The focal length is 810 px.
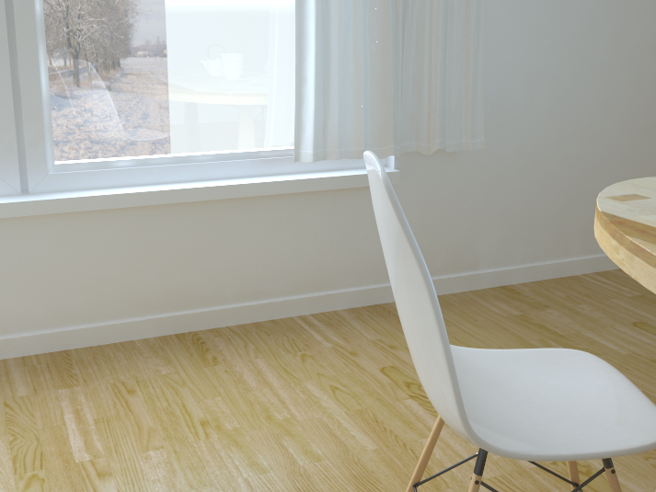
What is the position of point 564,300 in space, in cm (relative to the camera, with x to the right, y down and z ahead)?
(96, 22, 336)

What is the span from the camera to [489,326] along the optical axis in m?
3.06

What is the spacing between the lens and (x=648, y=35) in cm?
352

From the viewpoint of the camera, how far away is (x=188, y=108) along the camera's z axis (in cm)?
286

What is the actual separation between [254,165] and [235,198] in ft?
0.49

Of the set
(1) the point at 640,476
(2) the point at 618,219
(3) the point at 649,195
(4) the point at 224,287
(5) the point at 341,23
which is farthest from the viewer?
(4) the point at 224,287

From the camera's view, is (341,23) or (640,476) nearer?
(640,476)

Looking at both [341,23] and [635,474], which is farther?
[341,23]

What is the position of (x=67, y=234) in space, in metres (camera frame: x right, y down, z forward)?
(-0.88, -0.04, 2.70)

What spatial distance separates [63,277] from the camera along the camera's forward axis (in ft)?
8.97

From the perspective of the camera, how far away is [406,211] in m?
3.24

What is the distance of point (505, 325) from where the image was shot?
308 centimetres

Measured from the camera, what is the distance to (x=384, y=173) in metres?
1.22

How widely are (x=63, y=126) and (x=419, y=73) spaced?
1289 millimetres

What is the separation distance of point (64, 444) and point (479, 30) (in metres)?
2.07

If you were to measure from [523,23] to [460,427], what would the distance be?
2.38 metres

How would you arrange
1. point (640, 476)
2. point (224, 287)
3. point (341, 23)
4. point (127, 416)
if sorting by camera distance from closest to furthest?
point (640, 476)
point (127, 416)
point (341, 23)
point (224, 287)

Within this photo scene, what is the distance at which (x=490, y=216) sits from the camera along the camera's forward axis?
3418 mm

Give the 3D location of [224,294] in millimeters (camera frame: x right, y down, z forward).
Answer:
(-381, 180, 3000)

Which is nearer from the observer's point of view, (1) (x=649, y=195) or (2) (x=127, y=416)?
(1) (x=649, y=195)

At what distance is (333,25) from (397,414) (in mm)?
1347

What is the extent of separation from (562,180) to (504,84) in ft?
1.75

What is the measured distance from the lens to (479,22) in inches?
121
